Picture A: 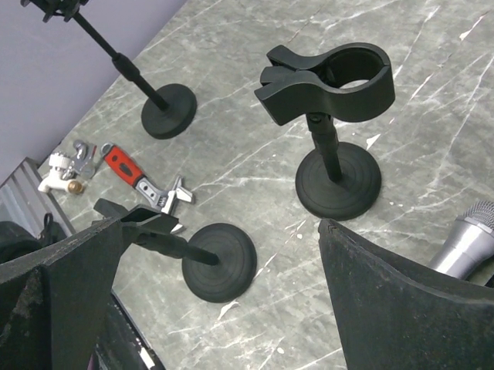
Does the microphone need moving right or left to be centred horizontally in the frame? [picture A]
left
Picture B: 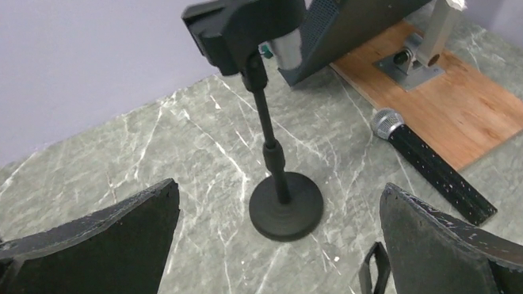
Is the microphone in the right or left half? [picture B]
right
